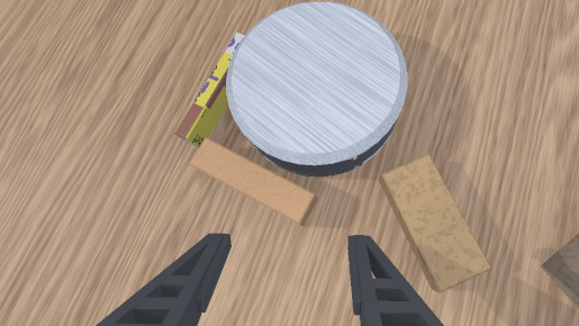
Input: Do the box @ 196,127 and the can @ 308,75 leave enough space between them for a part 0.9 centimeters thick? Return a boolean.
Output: false
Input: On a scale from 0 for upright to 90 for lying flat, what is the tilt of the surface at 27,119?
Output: 90°
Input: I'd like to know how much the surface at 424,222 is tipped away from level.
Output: 0°
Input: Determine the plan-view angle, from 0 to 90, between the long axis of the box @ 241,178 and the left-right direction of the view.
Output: 29°
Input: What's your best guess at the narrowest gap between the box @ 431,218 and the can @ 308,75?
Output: 1.1 centimeters
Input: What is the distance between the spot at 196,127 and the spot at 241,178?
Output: 3.7 centimeters
